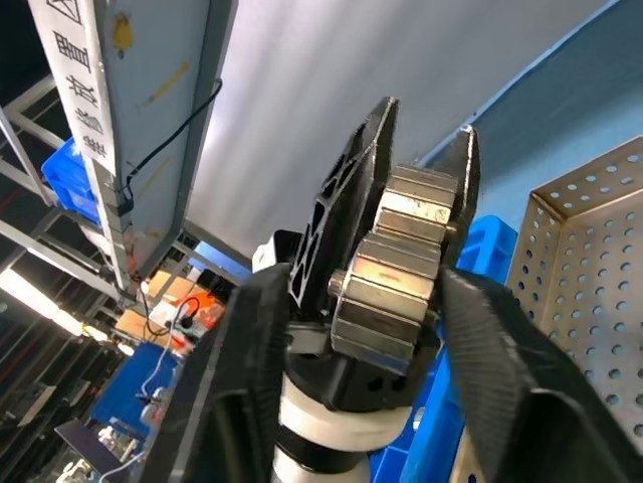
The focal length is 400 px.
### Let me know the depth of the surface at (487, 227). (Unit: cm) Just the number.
30

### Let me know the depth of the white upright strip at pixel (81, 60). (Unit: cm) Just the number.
34

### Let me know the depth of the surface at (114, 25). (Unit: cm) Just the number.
34

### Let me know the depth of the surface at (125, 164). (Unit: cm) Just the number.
55

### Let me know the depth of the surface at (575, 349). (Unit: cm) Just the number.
24

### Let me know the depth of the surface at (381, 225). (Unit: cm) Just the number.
11

